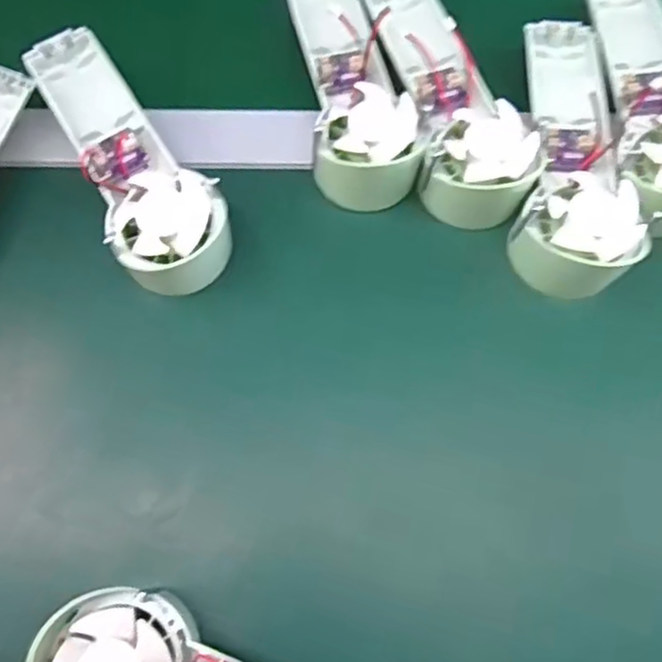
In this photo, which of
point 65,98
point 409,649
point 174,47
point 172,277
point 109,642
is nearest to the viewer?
point 109,642

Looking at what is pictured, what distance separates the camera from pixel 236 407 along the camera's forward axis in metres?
0.387

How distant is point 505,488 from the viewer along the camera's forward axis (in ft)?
1.428

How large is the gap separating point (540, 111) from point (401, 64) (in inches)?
3.41

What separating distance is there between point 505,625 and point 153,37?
1109 mm

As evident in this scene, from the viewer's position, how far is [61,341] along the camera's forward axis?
35.6 centimetres

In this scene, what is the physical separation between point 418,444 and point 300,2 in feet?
0.961

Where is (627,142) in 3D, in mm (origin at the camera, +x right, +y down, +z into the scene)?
(168, -108, 379)

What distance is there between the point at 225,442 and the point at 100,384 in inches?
3.10

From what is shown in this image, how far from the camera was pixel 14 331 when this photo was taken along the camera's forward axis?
357mm

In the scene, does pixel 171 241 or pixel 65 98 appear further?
pixel 65 98

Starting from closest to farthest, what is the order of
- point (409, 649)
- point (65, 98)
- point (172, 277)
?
1. point (172, 277)
2. point (65, 98)
3. point (409, 649)

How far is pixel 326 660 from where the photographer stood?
39.9 centimetres

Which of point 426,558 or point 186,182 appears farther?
point 426,558

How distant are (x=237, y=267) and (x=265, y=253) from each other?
1.9 cm

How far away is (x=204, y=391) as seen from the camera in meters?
0.376

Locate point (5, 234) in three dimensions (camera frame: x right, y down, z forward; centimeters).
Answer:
(-18.4, -5.5, 36.0)

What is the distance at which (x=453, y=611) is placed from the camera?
42.2 centimetres

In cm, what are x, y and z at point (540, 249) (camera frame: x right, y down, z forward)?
(11.2, -4.5, 36.0)

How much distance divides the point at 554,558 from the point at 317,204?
0.862ft

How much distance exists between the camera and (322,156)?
0.365 meters

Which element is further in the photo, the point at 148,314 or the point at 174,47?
the point at 174,47

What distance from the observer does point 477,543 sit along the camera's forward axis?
432 millimetres
